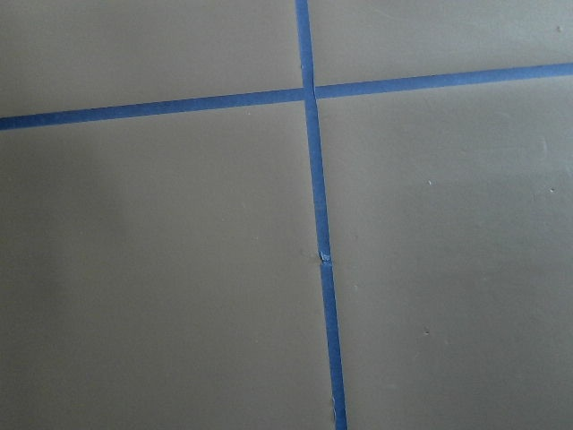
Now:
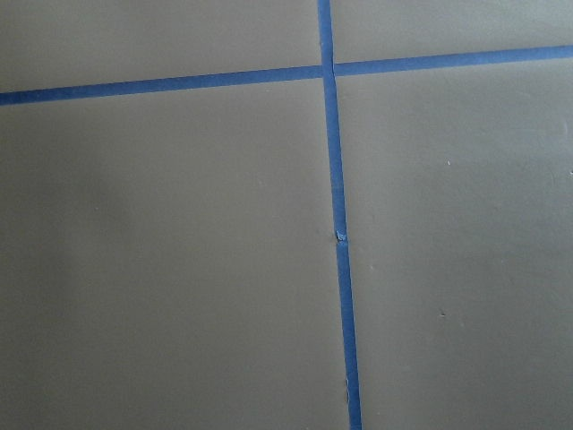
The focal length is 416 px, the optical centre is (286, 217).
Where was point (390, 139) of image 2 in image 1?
[372, 160]
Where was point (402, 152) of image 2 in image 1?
[384, 173]
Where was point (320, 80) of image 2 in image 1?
[302, 102]
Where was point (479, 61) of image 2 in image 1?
[458, 82]
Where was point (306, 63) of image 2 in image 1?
[287, 86]
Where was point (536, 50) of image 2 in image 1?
[514, 70]
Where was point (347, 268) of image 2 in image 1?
[332, 288]
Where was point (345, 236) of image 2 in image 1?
[328, 257]
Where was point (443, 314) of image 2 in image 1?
[427, 333]
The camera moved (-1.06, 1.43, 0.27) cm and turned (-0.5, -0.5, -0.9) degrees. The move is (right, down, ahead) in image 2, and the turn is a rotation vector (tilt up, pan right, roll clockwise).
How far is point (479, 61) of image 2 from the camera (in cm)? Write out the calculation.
In image 1: (458, 82)
Lens distortion: small
With the camera's turn undone = (458, 82) rotated by (0.5, 0.5, 0.9) degrees = (465, 80)
Disparity in y = 80 - 61 = 19 px
Pixels from centre = 80 - 217 = -137 px
Depth = (focal length * move down - pixels from centre * move ahead) / disparity = (416 * 1.43 - (-137) * 0.27) / 19 = (594.88 - (-36.99)) / 19 = 631.87 / 19 = 33.3 cm
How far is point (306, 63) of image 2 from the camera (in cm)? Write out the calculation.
In image 1: (287, 86)
Lens distortion: small
With the camera's turn undone = (287, 86) rotated by (0.5, 0.5, 0.9) degrees = (293, 82)
Disparity in y = 82 - 63 = 19 px
Pixels from centre = 82 - 217 = -135 px
Depth = (focal length * move down - pixels from centre * move ahead) / disparity = (416 * 1.43 - (-135) * 0.27) / 19 = (594.88 - (-36.45)) / 19 = 631.33 / 19 = 33.2 cm
